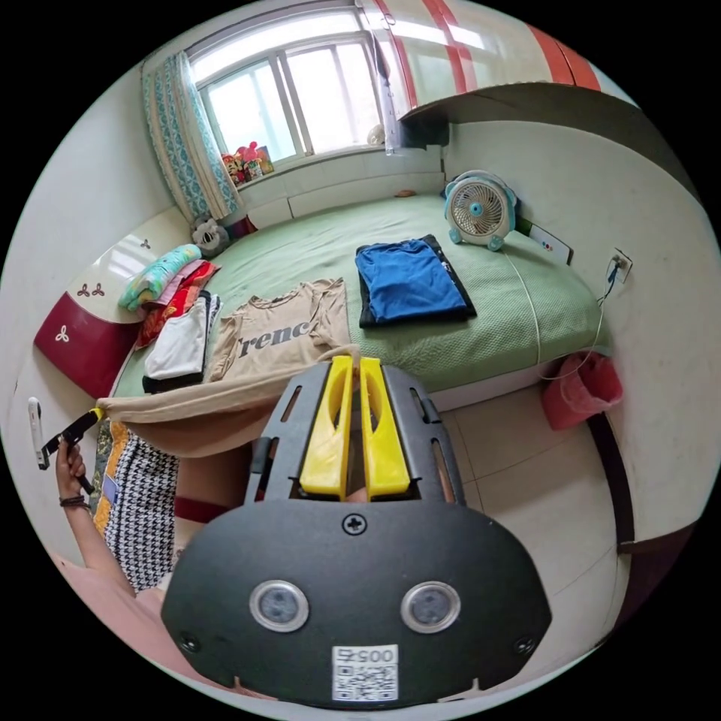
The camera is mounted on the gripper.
So how far away from us is the spot at (273, 303) in this picture in centimeters? A rough figure will do. Tell me briefly. The camera is 70 centimeters from the spot at (273, 303).
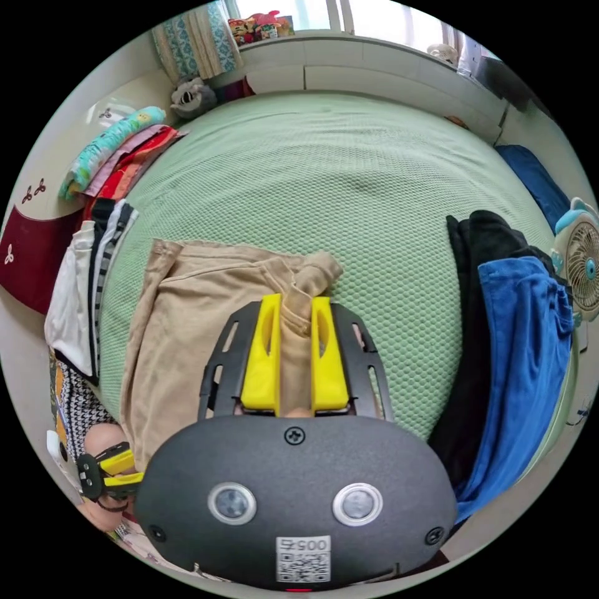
So how far away from us is the spot at (405, 398) in this picture in centimeters? A rough figure will do. Tell me briefly. The camera is 14 centimeters from the spot at (405, 398).
